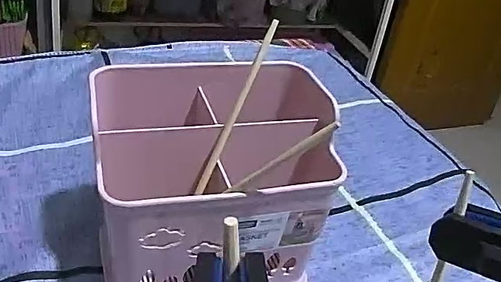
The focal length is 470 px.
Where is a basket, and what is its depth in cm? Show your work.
Position in the image: (148, 250)
Opposite edges: (100, 195), (345, 176)
Apparent size = sqrt((345 - 100)**2 + (195 - 176)**2) = 246 px
Physical size ~ 15.1 cm
Depth = focal length * physical size / apparent size = 470 * 15.1 / 246 = 28.8 cm
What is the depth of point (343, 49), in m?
1.66
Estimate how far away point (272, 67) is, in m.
0.33
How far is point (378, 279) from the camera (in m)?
0.35
